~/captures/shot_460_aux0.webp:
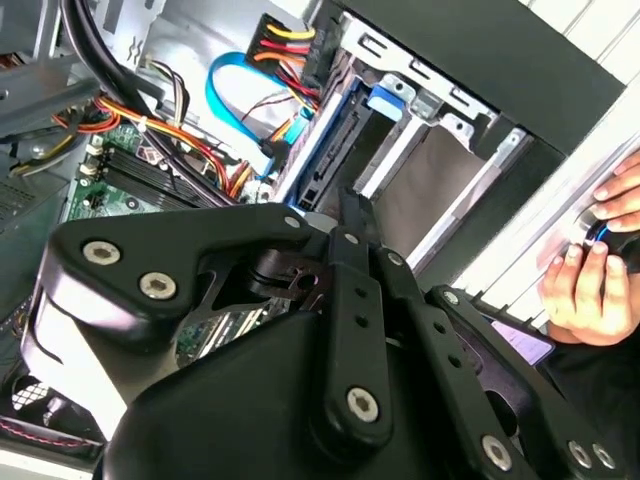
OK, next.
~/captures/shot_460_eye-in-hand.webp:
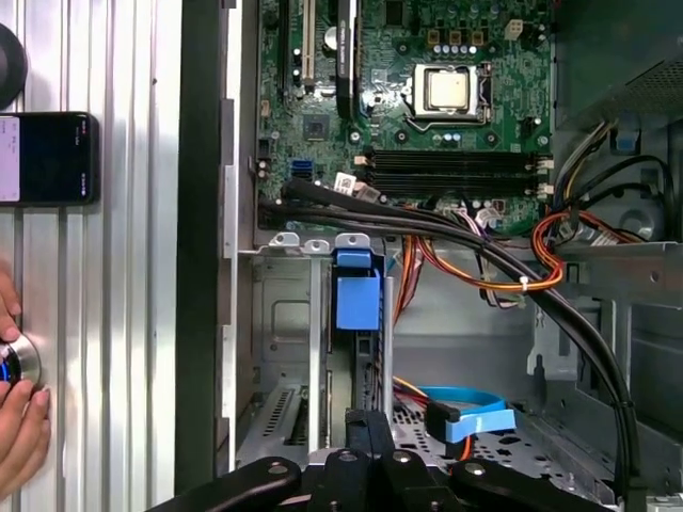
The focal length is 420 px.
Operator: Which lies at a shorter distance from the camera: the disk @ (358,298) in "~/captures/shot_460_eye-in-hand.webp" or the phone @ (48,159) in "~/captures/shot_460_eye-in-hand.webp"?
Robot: the disk
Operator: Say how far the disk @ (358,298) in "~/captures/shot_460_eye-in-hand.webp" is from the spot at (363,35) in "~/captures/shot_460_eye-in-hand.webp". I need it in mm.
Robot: ~252 millimeters
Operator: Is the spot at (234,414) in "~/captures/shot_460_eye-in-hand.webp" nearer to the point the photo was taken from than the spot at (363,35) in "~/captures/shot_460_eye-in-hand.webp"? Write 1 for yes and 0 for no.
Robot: 1
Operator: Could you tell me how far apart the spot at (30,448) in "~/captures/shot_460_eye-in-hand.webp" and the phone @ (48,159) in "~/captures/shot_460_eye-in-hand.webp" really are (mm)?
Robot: Looks like 242 millimeters.
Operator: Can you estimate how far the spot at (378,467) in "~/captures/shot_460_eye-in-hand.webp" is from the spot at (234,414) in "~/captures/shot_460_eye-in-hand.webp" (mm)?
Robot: 107 millimeters
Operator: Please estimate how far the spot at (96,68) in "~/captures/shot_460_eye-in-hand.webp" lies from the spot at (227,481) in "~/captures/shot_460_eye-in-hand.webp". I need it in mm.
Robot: That's roughly 399 millimeters.
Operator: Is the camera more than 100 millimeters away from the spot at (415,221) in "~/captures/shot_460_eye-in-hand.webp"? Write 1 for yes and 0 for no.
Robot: 1
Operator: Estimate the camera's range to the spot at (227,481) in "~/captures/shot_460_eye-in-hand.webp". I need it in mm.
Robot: Around 96 millimeters.
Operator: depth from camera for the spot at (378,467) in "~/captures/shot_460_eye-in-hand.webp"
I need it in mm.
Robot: Close to 114 millimeters.
